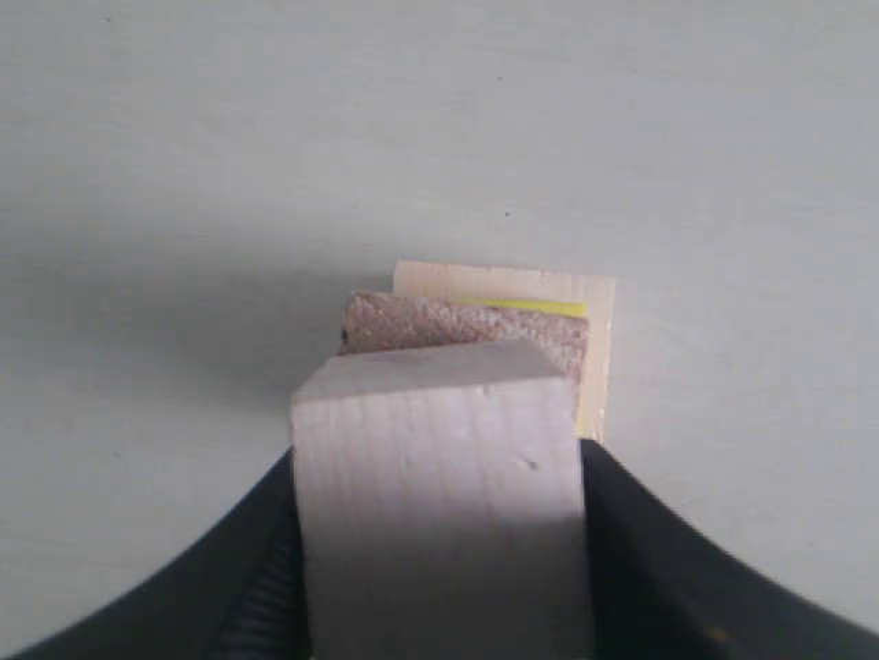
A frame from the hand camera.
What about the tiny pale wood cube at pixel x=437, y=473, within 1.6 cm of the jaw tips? No
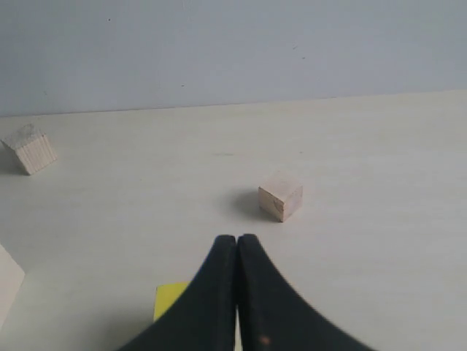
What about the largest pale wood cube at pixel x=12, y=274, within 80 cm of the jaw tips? Yes
